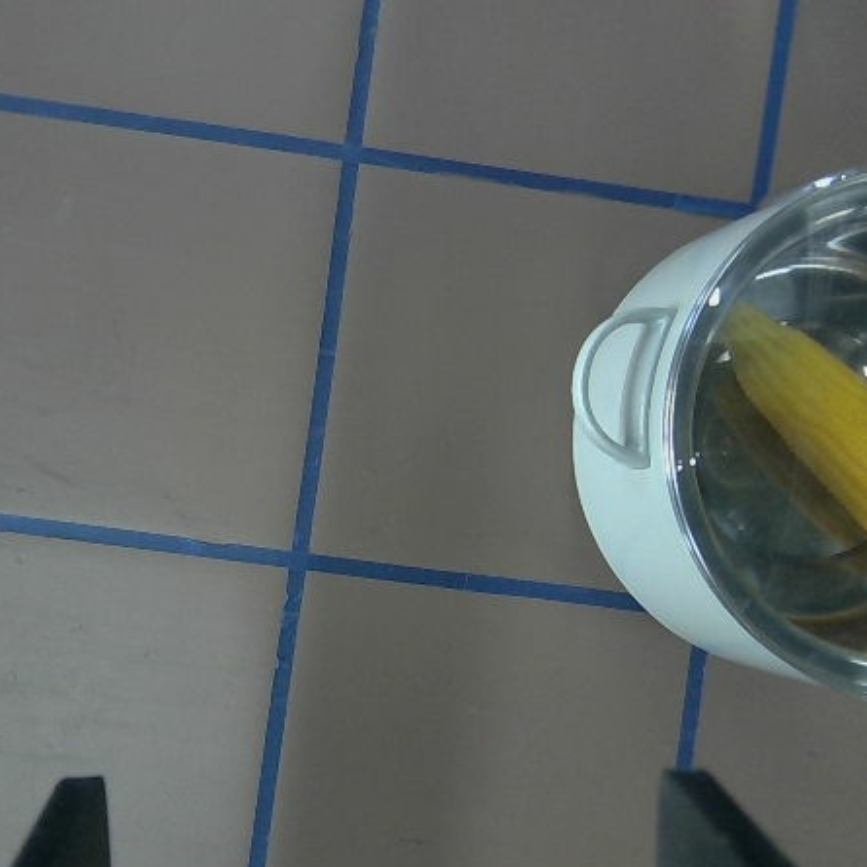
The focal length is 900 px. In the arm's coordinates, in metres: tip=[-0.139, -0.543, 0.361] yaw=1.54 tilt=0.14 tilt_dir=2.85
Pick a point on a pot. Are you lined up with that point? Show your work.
Pot: pixel (632, 528)
Spot straight below the gripper: (305, 586)
Gap right in the picture ≈ 0.158 m
Gap up in the picture ≈ 0.034 m
Picture right, in the arm's axes = (cos(yaw), sin(yaw)) = (cos(1.54), sin(1.54)) = (0.031, 1.000)
Picture up, in the arm's axes = (-sin(yaw), cos(yaw)) = (-1.000, 0.031)
Move = gap right × picture right + gap up × picture up = 0.158 × (0.031, 1.000) + 0.034 × (-1.000, 0.031) = (-0.029, 0.159) m
Goal = tip + move = (-0.139, -0.543) + (-0.029, 0.159) = (-0.168, -0.384) m
Distance to move = √((-0.029)² + 0.159²) = 0.162 m
Lined up (within 0.02 m)? 0.162 ≥ 0.02, so no
